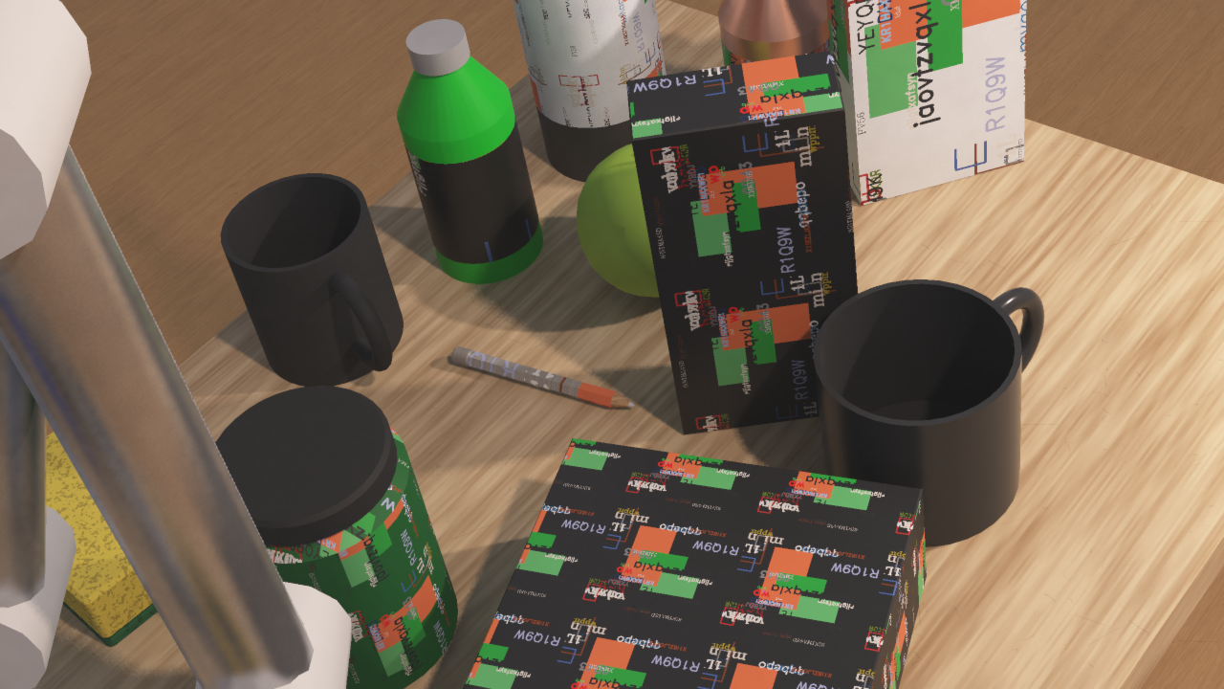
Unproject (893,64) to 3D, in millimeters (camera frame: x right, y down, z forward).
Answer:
(143, -142, 918)

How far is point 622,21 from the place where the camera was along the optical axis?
956 millimetres

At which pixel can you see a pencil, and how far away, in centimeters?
(539, 378), 91.0 centimeters

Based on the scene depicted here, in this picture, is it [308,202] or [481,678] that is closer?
[481,678]

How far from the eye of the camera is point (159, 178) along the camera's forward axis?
8.417 ft

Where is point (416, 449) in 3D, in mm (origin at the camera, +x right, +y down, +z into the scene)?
(-98, 52, 899)

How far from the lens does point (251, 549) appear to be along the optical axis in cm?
60.5

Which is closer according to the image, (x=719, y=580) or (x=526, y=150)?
(x=719, y=580)

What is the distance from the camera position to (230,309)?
234.1 centimetres

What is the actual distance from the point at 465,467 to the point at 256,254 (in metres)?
0.169

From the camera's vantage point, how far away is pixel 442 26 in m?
0.907

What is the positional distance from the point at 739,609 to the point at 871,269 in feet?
0.902

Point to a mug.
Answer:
(318, 294)

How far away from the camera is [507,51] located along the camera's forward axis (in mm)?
2661

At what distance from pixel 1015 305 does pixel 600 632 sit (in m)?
0.245

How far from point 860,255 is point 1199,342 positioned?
0.178 meters

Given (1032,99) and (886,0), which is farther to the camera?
(1032,99)

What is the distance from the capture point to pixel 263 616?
61.9 cm

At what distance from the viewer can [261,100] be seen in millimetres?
2664
